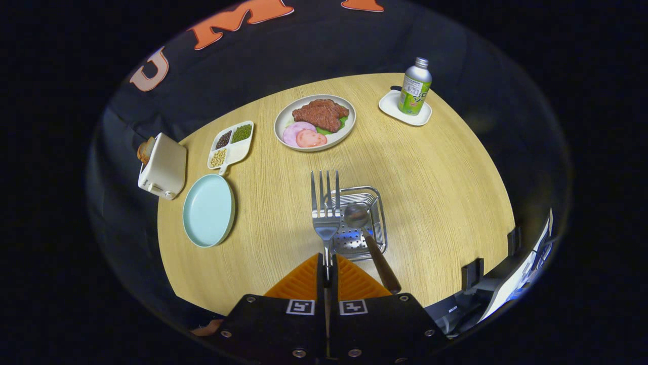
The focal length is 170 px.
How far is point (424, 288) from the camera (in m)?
0.222
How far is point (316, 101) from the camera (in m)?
0.377
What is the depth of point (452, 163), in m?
0.298
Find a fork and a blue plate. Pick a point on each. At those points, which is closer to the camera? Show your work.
Fork: pixel (327, 226), depth ≈ 15.1 cm
Blue plate: pixel (208, 211), depth ≈ 34.5 cm
Comparison: 15.1 < 34.5
Closer: fork
